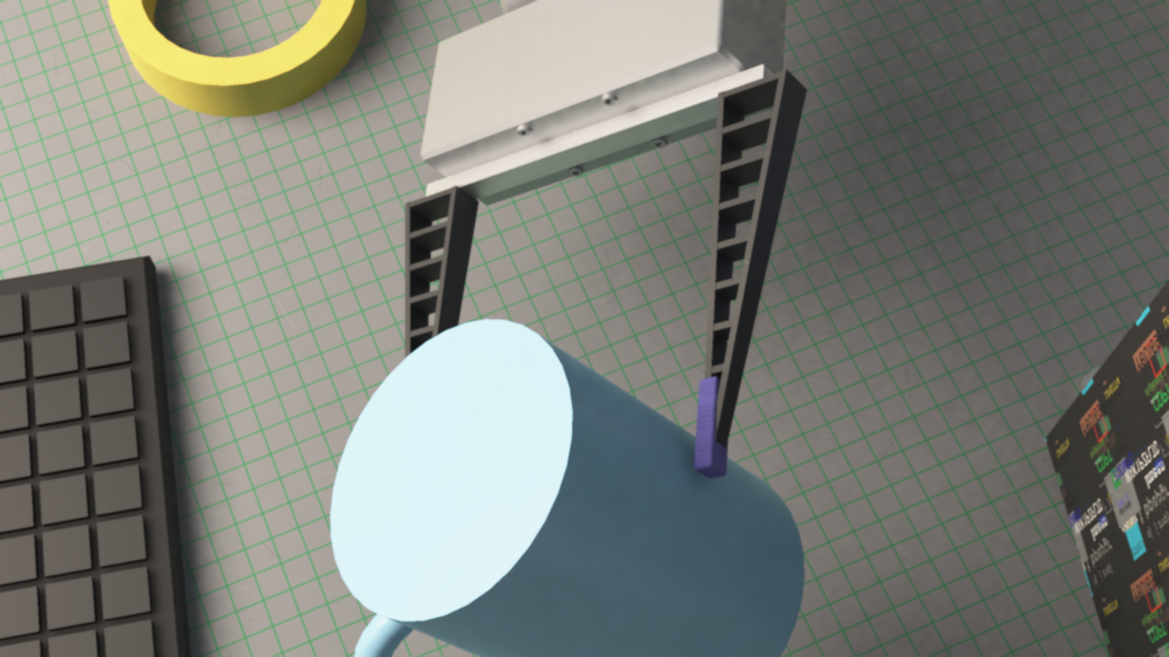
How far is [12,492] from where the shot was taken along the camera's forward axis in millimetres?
571

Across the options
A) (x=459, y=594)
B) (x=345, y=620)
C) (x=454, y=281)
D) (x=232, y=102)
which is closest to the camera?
(x=459, y=594)

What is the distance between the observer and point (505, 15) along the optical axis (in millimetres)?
541

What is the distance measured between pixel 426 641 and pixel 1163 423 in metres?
0.258

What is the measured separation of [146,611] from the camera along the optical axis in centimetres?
55.4

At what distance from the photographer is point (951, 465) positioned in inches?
23.36

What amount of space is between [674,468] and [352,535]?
8.6cm

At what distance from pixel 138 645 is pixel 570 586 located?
0.219 meters

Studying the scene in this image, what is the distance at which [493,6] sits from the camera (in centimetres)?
67.4

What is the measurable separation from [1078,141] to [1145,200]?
3.5cm

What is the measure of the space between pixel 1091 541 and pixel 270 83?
35.4cm

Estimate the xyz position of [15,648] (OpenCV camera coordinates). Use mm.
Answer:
(-194, 109, 549)

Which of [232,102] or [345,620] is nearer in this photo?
[345,620]

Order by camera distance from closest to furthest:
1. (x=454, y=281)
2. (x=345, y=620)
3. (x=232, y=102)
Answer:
(x=454, y=281)
(x=345, y=620)
(x=232, y=102)

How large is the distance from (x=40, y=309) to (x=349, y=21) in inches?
6.53

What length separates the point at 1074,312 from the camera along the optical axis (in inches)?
24.33

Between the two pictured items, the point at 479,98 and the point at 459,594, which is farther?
the point at 479,98

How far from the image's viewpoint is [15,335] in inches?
23.54

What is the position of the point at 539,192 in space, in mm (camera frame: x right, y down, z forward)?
(-18, -54, 639)

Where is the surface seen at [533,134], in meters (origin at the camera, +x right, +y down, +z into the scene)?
(-0.016, -0.062, 0.518)

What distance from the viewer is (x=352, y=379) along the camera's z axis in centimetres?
60.7

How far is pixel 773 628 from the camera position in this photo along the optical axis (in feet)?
1.475

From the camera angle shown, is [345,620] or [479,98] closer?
[479,98]
